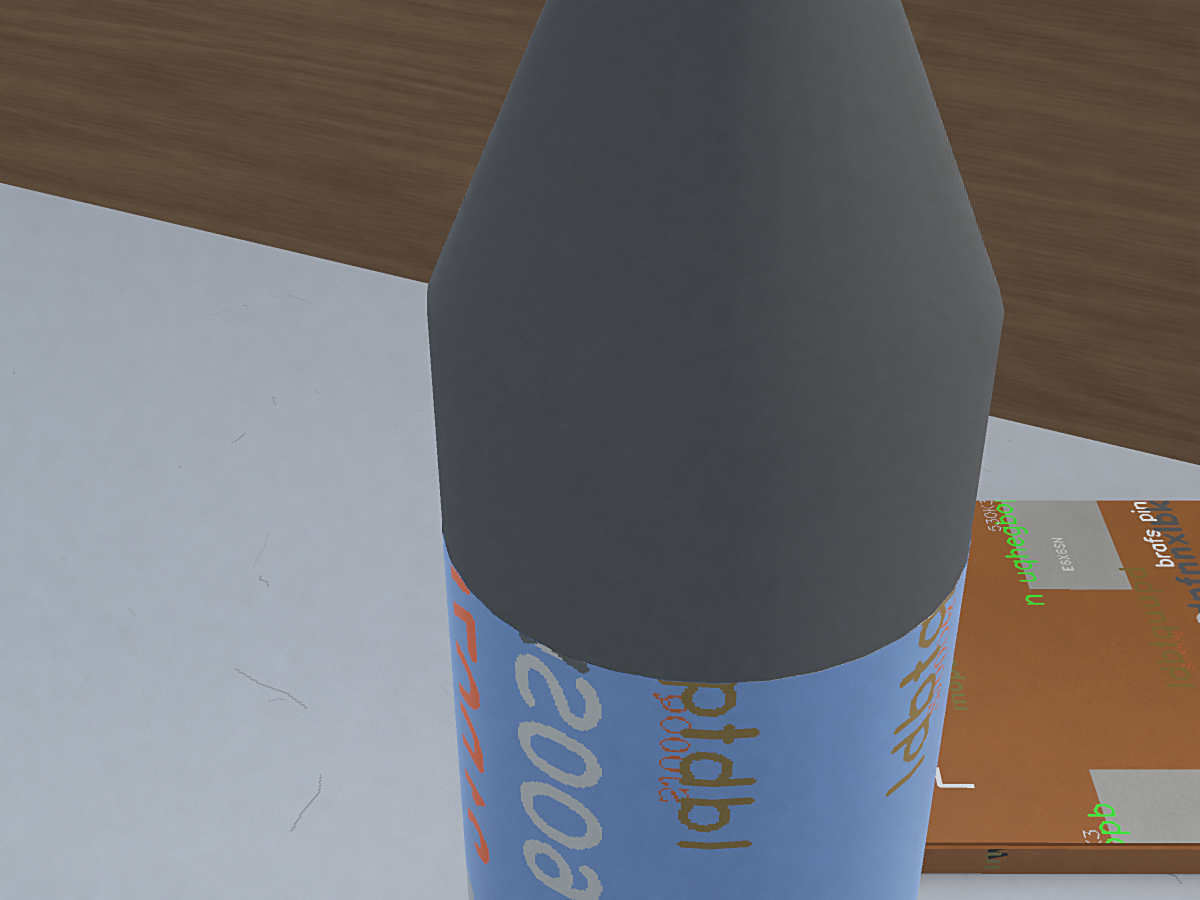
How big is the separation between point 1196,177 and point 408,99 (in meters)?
0.43

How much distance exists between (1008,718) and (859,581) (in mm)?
218

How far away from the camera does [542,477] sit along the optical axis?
7.92 inches

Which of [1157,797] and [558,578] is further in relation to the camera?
[1157,797]

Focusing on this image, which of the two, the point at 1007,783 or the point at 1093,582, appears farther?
the point at 1093,582

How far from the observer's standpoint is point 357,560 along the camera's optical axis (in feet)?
1.56

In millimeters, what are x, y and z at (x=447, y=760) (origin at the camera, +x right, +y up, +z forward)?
(-37, -76, 409)

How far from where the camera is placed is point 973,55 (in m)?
0.79

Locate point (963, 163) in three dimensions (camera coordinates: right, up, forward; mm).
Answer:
(180, 142, 824)

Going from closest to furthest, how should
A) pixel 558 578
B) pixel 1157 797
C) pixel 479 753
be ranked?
pixel 558 578 → pixel 479 753 → pixel 1157 797

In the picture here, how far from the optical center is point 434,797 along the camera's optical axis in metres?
0.40

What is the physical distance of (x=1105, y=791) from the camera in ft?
1.27

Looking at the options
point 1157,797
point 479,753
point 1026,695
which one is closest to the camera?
point 479,753

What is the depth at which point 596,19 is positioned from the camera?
0.19 meters

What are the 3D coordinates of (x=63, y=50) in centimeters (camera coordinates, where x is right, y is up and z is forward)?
(-33.9, 25.2, 105.1)

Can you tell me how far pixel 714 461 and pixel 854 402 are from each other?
0.02 meters

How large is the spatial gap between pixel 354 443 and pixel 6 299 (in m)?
0.17

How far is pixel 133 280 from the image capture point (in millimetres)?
617

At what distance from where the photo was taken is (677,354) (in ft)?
0.62

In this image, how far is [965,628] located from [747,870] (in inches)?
8.65

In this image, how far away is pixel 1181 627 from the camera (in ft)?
1.43

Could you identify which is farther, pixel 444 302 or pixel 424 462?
pixel 424 462
